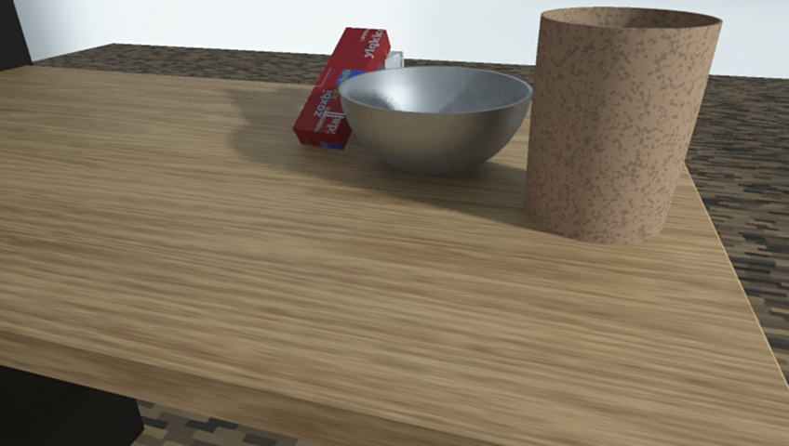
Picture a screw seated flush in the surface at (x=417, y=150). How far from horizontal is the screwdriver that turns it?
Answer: 28°
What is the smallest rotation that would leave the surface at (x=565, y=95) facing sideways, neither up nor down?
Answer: 1°
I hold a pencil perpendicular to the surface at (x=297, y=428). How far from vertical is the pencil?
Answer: 90°
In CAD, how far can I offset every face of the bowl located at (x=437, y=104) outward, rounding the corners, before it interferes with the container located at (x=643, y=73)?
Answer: 2.0 cm
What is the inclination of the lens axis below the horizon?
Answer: 28°
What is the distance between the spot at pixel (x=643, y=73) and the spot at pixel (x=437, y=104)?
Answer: 25.0 cm
